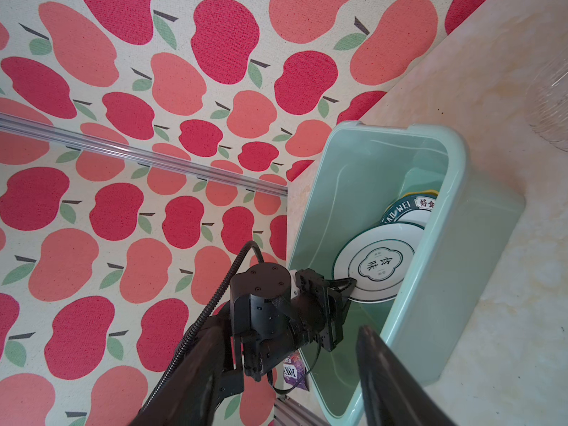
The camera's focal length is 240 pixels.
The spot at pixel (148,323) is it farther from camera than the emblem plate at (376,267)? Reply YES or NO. YES
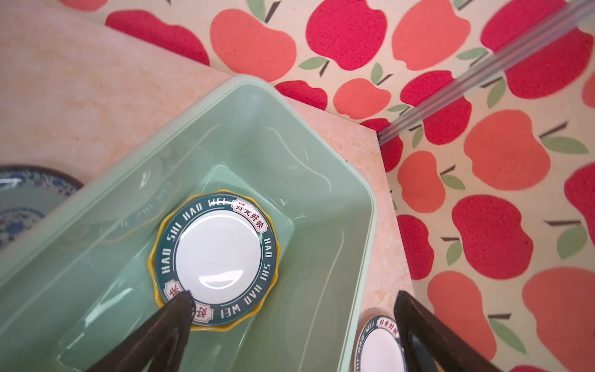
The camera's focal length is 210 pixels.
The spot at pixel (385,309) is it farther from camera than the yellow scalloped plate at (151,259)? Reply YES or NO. YES
